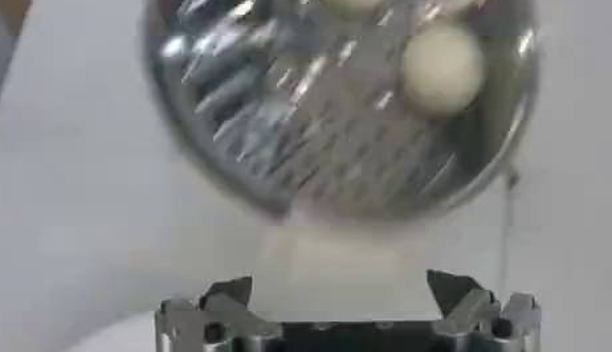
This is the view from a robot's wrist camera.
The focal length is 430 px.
the surface at (425, 69) camera depth: 36.0 centimeters
the surface at (399, 111) camera depth: 37.3 centimeters
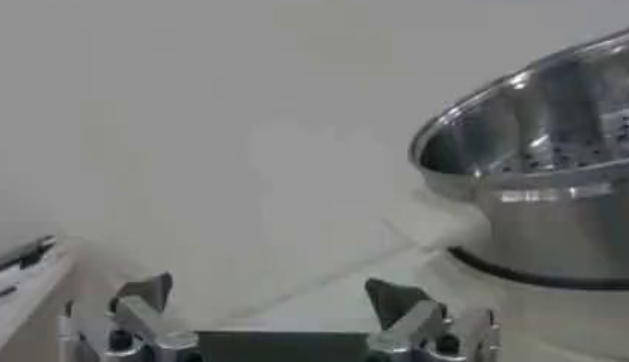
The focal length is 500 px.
the surface at (113, 12) camera depth: 65.1 centimeters
the surface at (35, 258) camera depth: 65.0 centimeters
